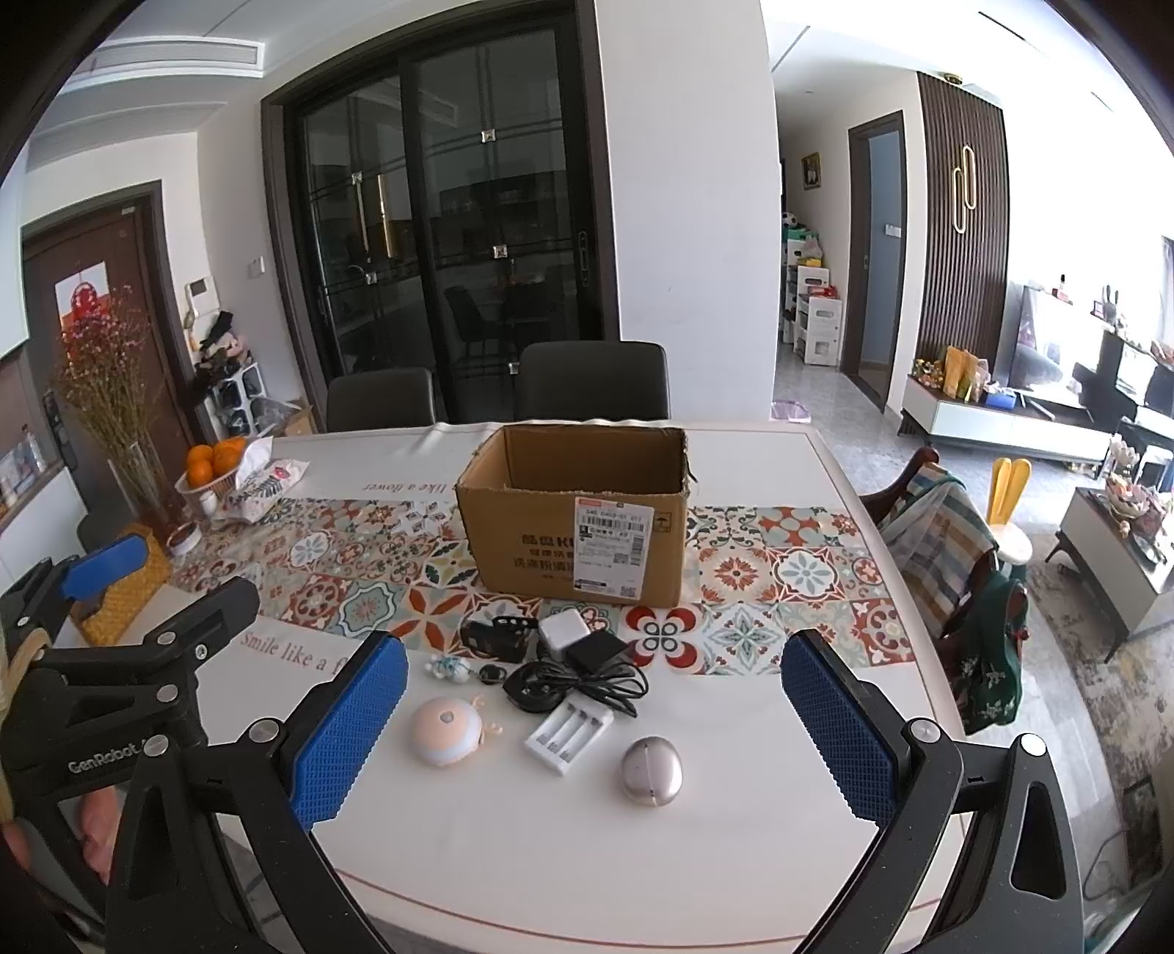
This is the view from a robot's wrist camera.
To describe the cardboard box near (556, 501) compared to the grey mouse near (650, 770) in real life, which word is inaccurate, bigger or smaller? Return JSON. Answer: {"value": "smaller"}
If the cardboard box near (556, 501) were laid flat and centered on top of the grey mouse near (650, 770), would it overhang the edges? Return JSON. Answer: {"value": "yes"}
